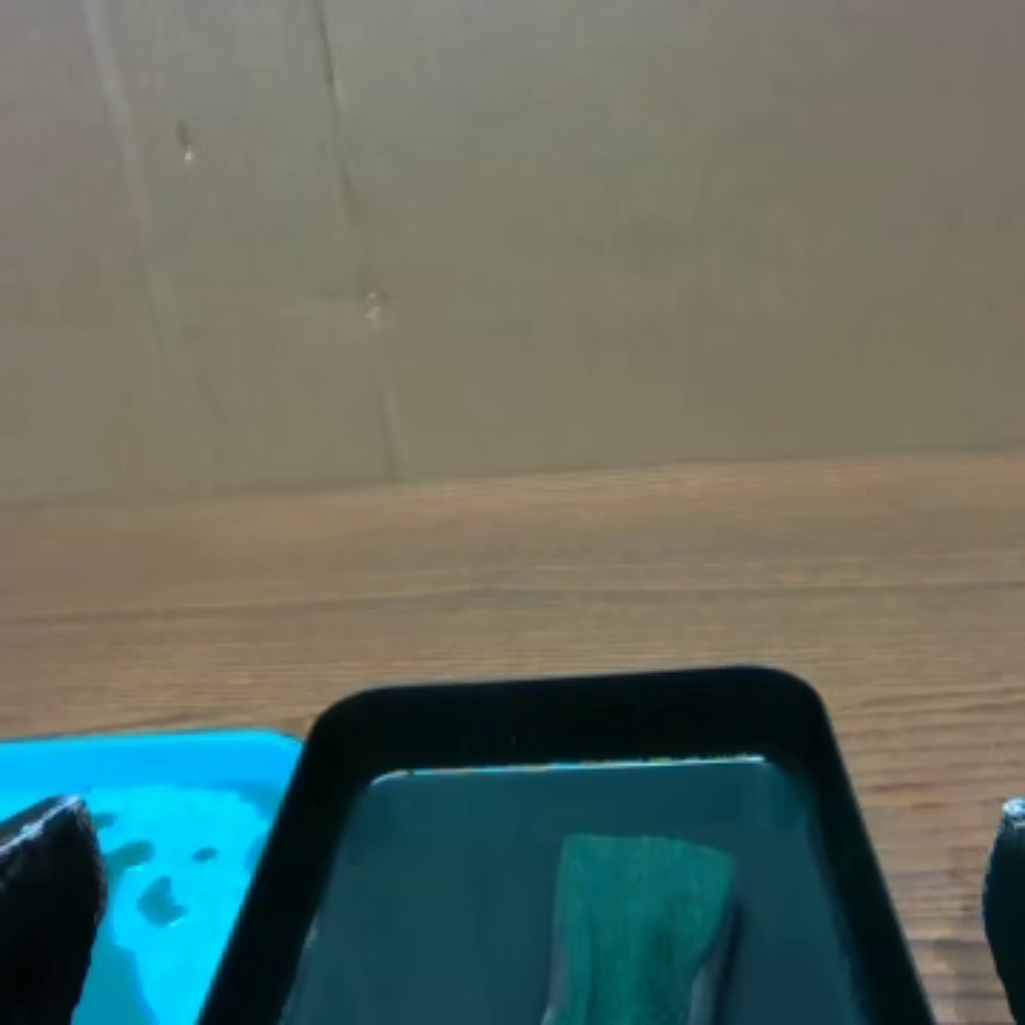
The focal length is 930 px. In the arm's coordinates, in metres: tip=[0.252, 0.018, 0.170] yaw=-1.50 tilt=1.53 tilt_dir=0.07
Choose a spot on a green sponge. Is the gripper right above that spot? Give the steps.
Green sponge: at (644, 901)
Spot straight below the gripper: below the picture
Error right in the picture: about 0.016 m
Error up in the picture: about 0.132 m
Picture right, in the arm's axes = (cos(yaw), sin(yaw)) = (cos(-1.50), sin(-1.50)) = (0.071, -0.997)
Picture up, in the arm's axes = (-sin(yaw), cos(yaw)) = (0.997, 0.071)
Move = error right * picture right + error up * picture up = 0.016 * (0.071, -0.997) + 0.132 * (0.997, 0.071) = (0.133, -0.007) m
New position = tip + move = (0.252, 0.018) + (0.133, -0.007) = (0.385, 0.011) m
Length of the move = sqrt(0.133^2 + (-0.007)^2) = 0.133 m
Lined up (within 0.02 m)? 0.133 >= 0.02, so no
